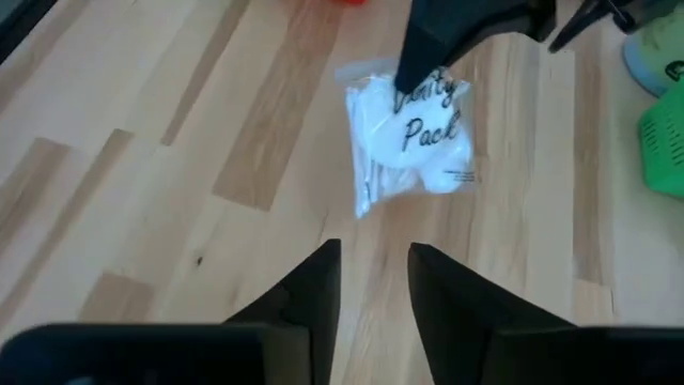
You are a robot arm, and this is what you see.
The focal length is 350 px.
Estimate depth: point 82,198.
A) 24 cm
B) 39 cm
A
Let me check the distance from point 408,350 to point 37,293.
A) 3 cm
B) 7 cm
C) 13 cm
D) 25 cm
D
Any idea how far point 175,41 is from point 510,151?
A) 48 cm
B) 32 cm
B
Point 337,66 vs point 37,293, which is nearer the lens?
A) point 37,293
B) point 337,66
A
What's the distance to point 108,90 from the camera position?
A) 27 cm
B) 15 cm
A
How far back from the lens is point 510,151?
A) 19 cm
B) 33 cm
B
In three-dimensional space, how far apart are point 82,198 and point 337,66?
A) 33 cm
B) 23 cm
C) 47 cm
B
